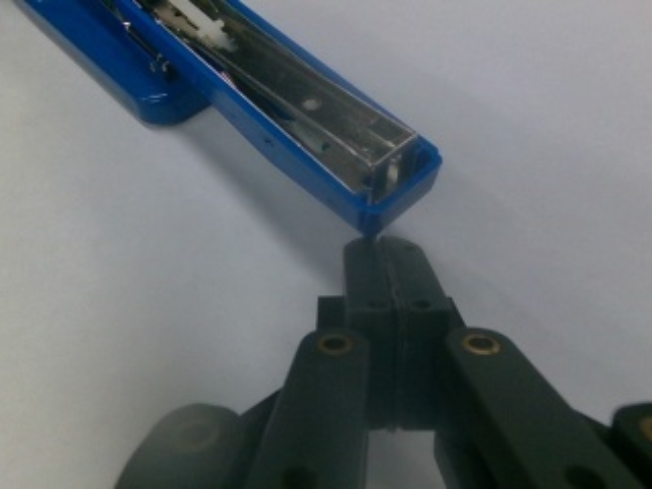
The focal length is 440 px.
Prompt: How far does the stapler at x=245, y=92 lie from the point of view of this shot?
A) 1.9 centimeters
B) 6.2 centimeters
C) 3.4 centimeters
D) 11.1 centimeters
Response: D

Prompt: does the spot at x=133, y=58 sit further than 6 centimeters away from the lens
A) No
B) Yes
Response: B

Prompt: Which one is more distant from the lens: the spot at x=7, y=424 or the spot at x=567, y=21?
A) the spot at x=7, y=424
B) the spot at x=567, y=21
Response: B

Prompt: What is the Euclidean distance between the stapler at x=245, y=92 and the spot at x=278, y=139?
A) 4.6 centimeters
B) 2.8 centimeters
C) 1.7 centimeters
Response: C

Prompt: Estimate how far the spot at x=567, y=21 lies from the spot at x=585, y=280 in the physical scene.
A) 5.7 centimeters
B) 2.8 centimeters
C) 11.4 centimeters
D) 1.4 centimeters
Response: C

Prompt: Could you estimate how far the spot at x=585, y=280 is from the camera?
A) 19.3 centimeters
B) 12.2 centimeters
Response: B

